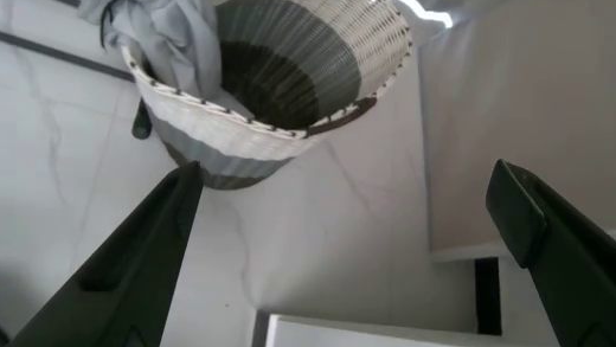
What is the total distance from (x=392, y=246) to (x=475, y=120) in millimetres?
485

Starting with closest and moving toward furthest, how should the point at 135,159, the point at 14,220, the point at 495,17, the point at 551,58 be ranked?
the point at 14,220 → the point at 135,159 → the point at 551,58 → the point at 495,17

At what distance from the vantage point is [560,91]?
1.013 meters

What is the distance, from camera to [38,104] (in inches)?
32.52

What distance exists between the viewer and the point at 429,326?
1.175 metres

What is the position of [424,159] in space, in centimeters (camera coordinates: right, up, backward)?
(41.2, 5.0, -134.1)

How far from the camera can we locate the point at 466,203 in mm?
1170

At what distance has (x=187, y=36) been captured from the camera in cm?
54.9

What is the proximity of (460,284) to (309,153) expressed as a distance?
27.22 inches

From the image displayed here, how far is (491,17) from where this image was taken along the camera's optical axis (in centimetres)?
126.6

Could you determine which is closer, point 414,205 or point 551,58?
point 551,58

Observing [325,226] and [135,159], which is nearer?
[135,159]

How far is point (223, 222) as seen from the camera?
0.957 metres

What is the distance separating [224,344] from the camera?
88.6 centimetres

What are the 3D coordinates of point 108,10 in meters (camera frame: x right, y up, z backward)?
(-0.271, 0.222, -0.526)

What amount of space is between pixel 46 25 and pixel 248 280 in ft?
2.443

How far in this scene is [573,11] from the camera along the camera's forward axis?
104.2 cm

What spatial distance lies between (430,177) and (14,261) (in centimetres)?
115.2

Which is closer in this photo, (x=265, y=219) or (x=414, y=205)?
(x=265, y=219)

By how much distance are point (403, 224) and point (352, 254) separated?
22.5cm

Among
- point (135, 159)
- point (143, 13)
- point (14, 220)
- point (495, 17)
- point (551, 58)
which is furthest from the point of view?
point (495, 17)

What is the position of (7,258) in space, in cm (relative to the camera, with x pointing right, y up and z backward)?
(-58.2, -16.6, -74.1)

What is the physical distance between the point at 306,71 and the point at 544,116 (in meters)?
0.667
